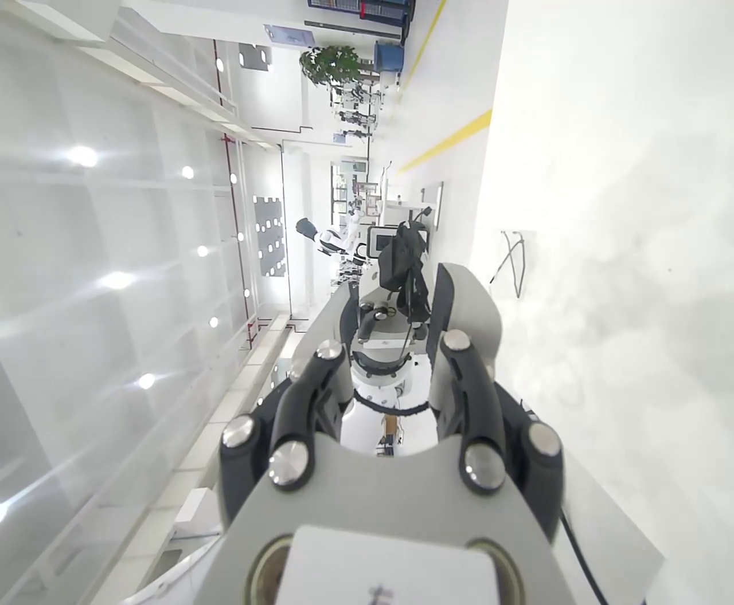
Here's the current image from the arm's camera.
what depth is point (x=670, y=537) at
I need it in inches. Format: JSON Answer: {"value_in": 6.7}
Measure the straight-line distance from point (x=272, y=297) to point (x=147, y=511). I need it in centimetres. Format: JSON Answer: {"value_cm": 433.9}
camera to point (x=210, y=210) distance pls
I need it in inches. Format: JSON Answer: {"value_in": 216.0}
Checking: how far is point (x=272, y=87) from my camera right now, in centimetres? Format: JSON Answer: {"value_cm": 585.3}
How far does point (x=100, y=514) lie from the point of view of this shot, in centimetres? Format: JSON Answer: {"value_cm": 335.7}
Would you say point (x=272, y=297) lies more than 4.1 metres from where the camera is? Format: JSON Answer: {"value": true}
